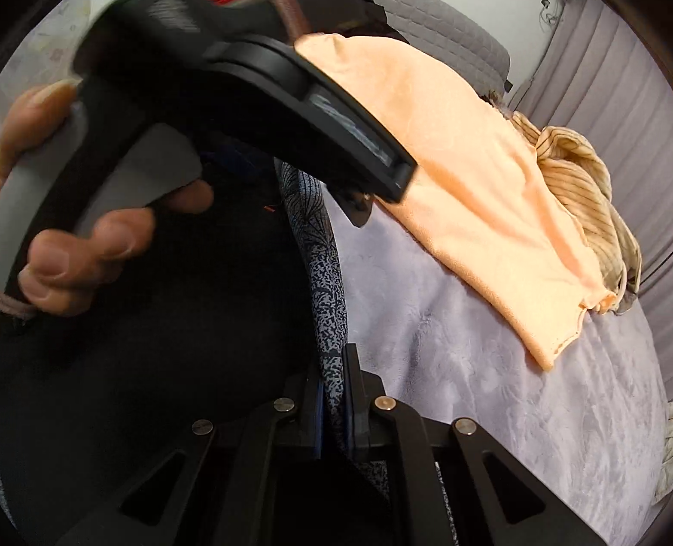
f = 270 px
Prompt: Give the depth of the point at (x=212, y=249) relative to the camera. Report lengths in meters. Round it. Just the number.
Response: 0.16

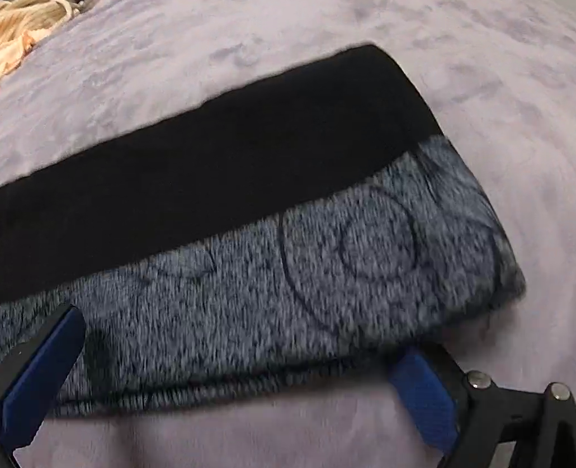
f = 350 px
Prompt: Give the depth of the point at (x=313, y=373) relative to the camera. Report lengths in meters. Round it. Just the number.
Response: 0.10

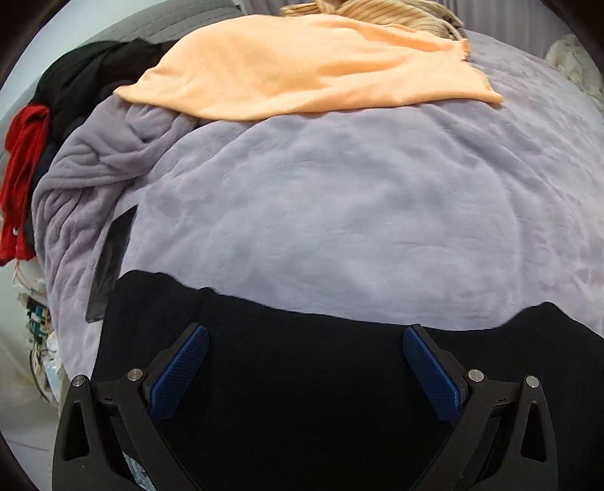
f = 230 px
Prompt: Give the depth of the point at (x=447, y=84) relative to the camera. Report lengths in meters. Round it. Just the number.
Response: 0.20

